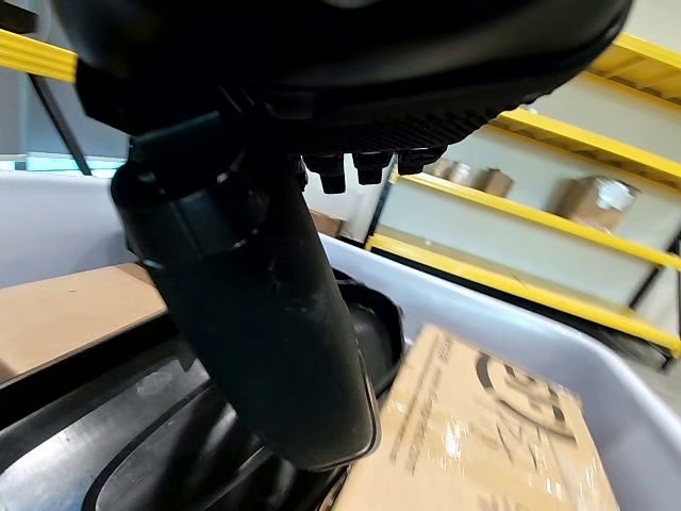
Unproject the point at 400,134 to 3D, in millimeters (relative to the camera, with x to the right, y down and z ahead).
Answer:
(12, -26, 64)

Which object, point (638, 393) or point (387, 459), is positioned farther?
point (638, 393)

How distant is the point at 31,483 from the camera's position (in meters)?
0.14

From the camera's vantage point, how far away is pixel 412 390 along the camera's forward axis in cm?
20.6

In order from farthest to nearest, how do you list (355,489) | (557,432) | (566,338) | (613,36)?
(566,338) > (557,432) > (355,489) > (613,36)

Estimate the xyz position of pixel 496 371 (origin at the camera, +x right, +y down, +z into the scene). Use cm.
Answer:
(12.2, 8.3, 25.2)

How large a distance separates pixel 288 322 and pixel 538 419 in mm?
221

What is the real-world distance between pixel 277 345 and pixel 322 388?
0.054ft

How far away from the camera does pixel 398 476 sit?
148mm

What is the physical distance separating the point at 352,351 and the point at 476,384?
0.622 feet

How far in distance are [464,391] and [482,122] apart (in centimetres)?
20.2

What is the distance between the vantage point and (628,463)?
0.19m

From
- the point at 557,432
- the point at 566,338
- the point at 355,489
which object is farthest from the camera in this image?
the point at 566,338

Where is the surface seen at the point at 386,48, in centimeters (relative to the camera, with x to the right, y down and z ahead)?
(0.6, -3.0, 4.5)

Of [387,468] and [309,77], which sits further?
[387,468]

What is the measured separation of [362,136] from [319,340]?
0.04m

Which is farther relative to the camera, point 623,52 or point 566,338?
point 623,52

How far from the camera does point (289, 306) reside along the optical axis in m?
0.06

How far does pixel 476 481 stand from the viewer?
0.505ft

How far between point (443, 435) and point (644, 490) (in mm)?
115

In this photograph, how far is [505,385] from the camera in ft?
0.78

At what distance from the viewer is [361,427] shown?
84mm

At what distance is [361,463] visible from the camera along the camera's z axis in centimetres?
14.9
